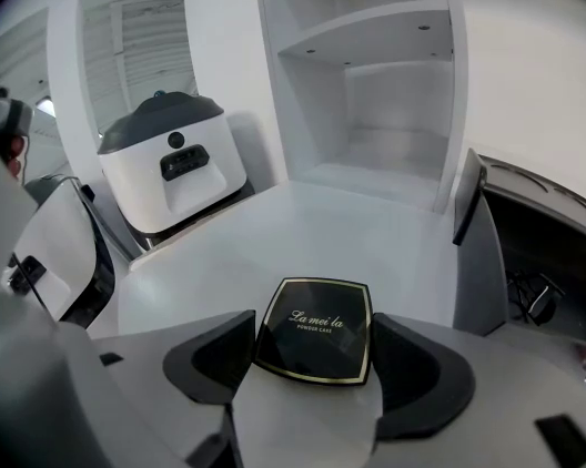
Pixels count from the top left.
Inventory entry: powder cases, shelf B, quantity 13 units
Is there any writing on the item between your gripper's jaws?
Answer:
Yes, there is
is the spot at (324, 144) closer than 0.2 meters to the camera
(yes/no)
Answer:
No
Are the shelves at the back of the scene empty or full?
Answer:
They look empty
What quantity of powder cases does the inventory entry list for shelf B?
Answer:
13 units
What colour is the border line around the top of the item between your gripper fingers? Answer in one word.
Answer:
Gold
